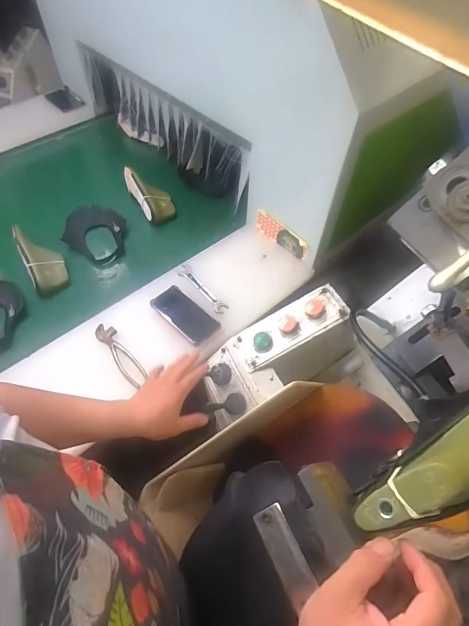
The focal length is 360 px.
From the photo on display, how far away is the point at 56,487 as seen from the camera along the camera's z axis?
28.3cm

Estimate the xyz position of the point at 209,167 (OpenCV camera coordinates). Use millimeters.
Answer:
(-73, -412, 1035)

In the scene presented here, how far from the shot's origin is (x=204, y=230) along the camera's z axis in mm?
1049

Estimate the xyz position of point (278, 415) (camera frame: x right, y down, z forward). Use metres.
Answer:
(0.073, 0.175, 0.621)

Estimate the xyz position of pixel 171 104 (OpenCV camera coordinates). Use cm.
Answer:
(-17.5, -57.1, 99.7)

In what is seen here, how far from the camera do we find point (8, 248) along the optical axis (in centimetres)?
110.2

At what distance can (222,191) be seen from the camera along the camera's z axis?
1.163 metres

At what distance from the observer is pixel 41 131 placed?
137.0 cm

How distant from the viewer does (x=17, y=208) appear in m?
1.172

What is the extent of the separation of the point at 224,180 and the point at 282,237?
0.867 ft

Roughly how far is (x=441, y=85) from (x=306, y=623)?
0.849 meters

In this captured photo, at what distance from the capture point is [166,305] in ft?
2.753

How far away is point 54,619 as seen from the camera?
21.4cm

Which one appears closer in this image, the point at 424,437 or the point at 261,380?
the point at 424,437

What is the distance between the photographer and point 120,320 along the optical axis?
80.6cm

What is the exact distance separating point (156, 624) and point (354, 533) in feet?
0.622

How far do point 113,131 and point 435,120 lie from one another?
1093mm

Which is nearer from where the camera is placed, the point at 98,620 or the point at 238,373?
the point at 98,620

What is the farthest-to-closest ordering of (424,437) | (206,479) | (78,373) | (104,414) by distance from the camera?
(78,373)
(206,479)
(104,414)
(424,437)

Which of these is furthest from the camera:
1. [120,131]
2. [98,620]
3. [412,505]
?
[120,131]

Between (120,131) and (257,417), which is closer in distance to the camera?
(257,417)

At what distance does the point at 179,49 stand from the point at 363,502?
4.604 feet

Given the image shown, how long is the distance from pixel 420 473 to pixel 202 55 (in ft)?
4.292
